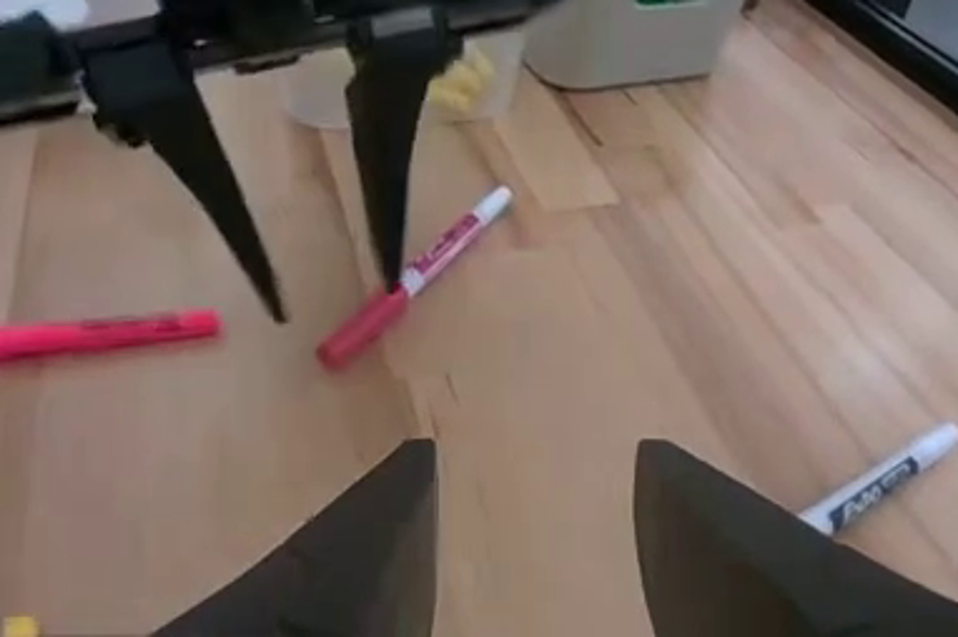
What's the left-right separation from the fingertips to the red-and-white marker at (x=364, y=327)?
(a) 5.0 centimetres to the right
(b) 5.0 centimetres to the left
(b) 5.0 centimetres to the left

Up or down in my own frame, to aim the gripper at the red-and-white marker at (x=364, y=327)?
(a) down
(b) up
(a) down

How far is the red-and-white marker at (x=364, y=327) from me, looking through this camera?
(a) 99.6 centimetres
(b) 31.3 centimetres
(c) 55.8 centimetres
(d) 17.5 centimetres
(b) 31.3 centimetres

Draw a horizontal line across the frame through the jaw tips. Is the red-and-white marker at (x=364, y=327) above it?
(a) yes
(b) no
(a) yes

